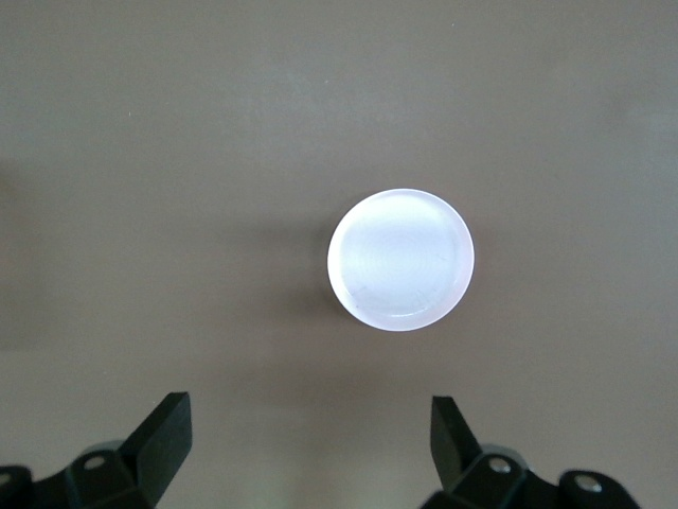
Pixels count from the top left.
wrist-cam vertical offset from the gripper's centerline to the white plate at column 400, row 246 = Up by 3.0 cm
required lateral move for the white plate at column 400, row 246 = Right
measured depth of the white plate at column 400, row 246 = 52.6 cm
